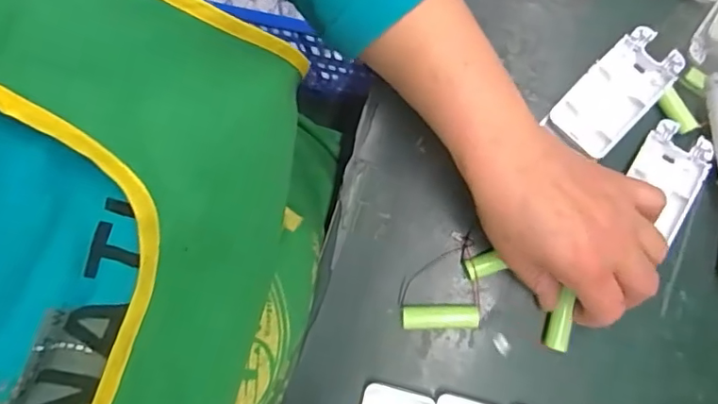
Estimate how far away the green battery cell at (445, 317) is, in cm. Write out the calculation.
Opposite edges: (401, 318), (480, 317)
Real span ≈ 5.2 cm
Span in the image = √((480 − 401)² + (318 − 317)²) = 79 px
Focal length ≈ 540 px
Depth = focal length × real span ÷ span in the image = 540 × 5.2 ÷ 79 = 35.5 cm
